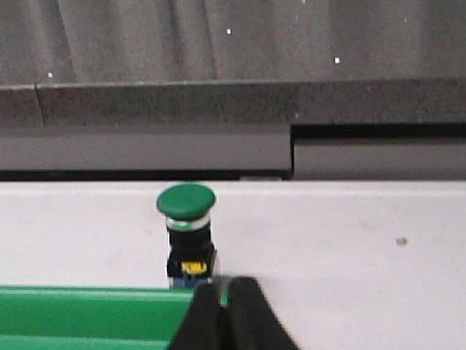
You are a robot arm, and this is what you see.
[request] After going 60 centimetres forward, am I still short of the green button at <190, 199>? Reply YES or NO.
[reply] NO
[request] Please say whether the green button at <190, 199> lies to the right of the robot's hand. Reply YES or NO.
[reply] NO
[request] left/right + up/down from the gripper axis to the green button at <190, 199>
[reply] left 2.4 centimetres, down 9.0 centimetres
